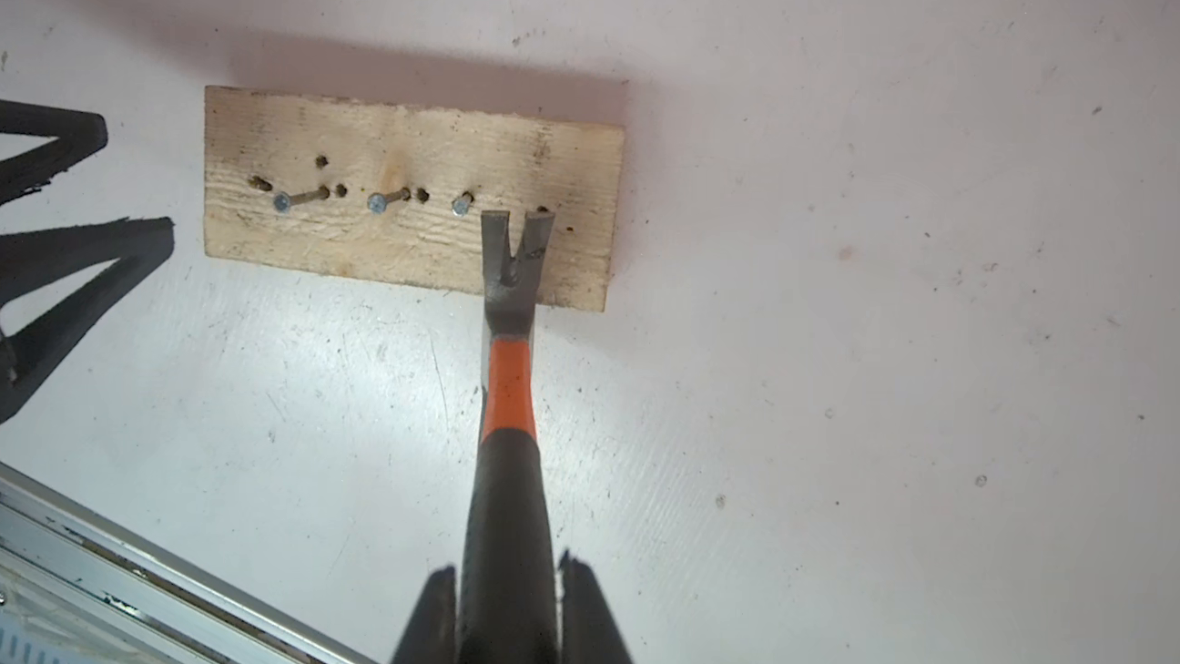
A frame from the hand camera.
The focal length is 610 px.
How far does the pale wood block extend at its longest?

200 millimetres

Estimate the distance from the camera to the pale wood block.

277 millimetres

